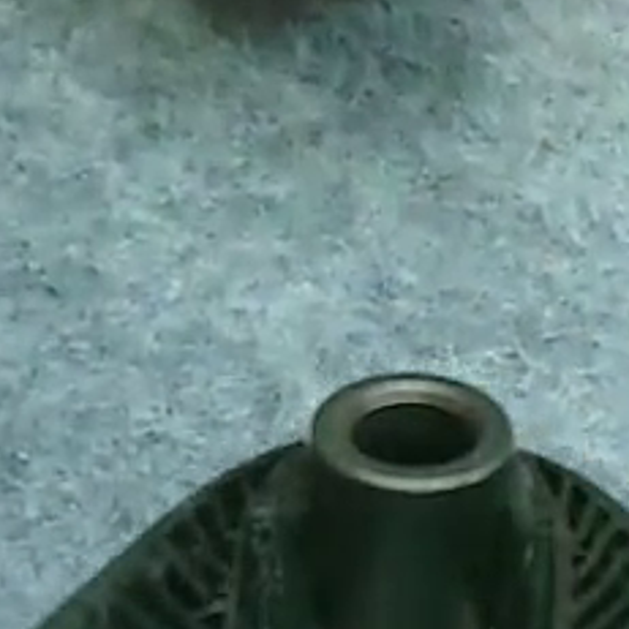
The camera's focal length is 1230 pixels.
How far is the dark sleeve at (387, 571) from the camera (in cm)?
10.9
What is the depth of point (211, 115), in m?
0.188
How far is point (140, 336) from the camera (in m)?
0.186
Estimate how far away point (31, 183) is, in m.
0.184
